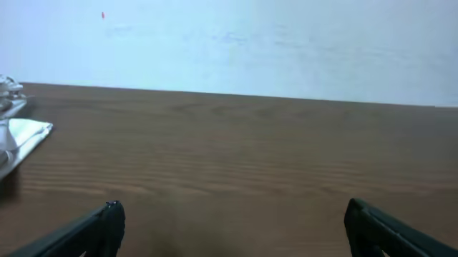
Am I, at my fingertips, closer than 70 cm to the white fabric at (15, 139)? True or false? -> True
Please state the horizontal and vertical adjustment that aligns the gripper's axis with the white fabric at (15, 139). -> 32.9 cm to the left; 9.7 cm down
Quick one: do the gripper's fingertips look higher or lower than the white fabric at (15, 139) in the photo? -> Lower
